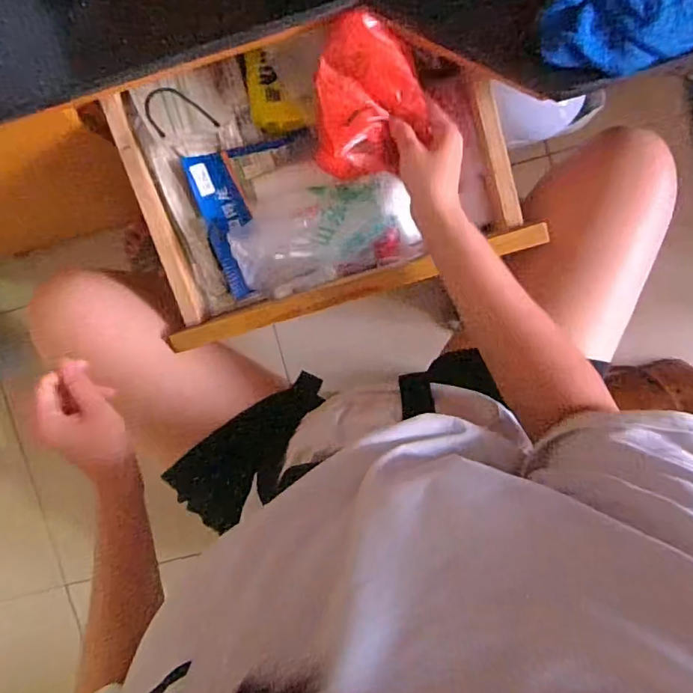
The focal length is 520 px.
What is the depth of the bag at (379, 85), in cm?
49.2
